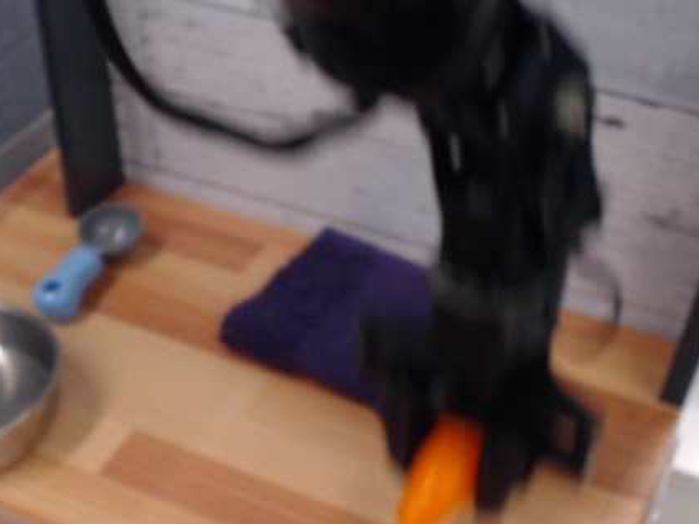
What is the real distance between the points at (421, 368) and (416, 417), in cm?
2.1
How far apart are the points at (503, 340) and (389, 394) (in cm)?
6.1
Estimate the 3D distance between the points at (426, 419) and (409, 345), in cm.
4.2
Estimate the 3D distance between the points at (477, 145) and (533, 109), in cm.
1.8
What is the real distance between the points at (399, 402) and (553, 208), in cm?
11.1
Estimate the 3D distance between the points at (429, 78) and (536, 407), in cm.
15.8
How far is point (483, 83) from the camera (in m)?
0.269
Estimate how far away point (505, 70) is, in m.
0.266
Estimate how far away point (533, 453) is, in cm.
37.2
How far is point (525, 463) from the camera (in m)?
0.375
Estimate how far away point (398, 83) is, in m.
0.233
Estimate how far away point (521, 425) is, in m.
0.368
